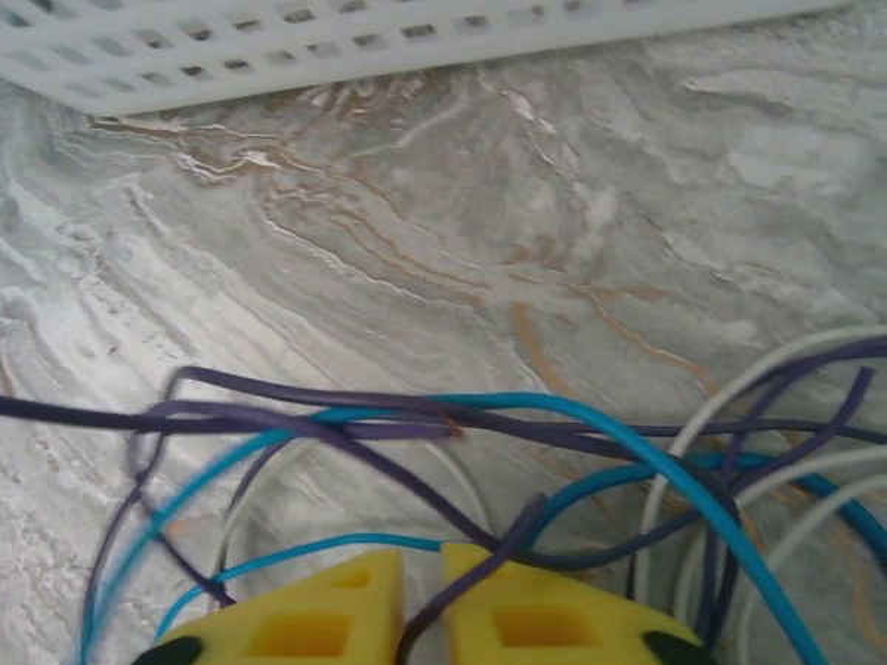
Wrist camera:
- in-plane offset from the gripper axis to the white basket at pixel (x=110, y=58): left: 2.6 inches / up: 3.0 inches
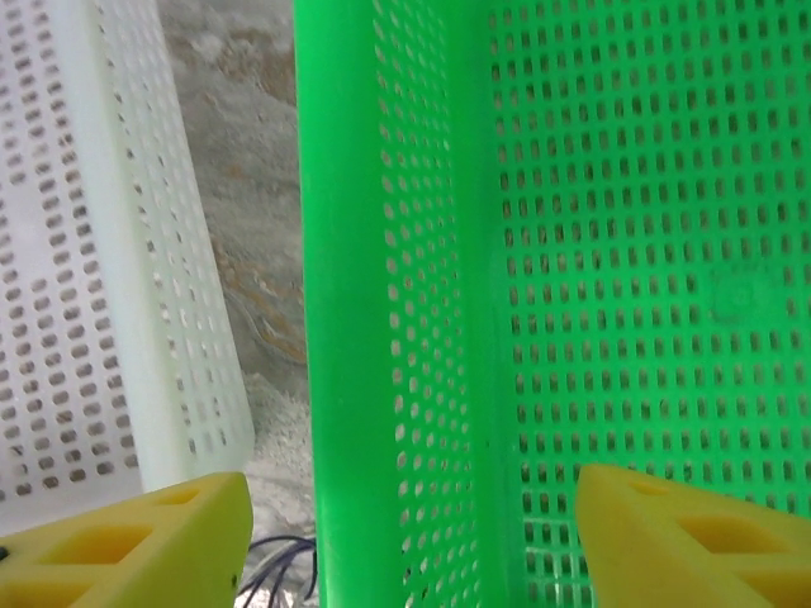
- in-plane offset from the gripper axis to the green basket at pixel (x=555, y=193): right: 2.3 inches / up: 1.1 inches
